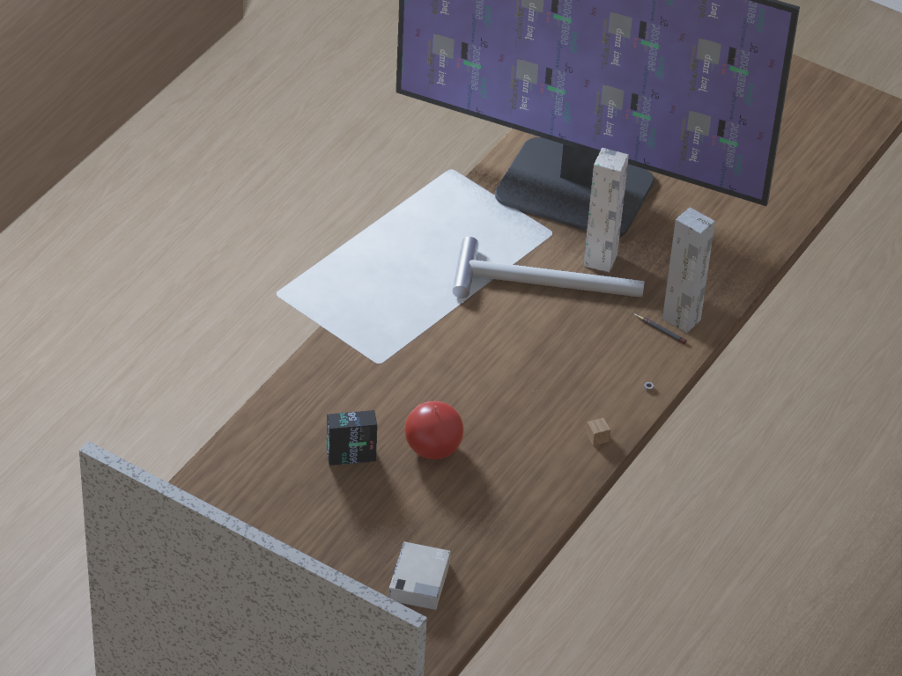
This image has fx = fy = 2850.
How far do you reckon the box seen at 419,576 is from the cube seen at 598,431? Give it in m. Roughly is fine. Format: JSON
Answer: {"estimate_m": 0.4}
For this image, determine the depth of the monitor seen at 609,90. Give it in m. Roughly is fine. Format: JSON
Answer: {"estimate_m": 4.3}
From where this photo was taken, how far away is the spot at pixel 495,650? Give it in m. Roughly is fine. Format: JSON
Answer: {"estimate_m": 4.8}
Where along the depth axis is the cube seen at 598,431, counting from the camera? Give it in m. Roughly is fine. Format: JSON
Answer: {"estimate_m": 4.1}
